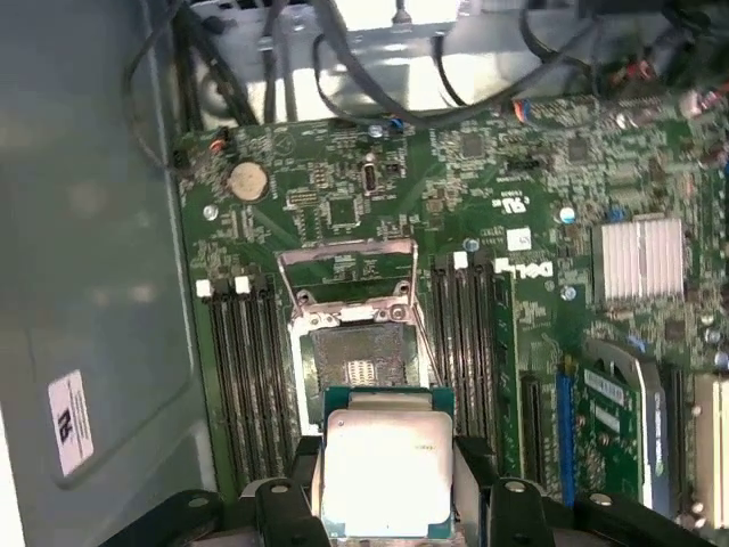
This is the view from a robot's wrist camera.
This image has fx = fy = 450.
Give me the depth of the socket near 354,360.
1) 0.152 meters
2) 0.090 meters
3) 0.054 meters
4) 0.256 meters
4
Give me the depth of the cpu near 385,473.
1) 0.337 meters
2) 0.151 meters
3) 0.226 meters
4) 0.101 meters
2
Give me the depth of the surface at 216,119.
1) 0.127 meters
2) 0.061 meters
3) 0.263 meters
3
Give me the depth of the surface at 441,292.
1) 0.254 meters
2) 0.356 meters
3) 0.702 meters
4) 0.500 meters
1
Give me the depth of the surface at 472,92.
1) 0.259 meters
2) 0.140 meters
1
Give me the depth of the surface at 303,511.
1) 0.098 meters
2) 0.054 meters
1
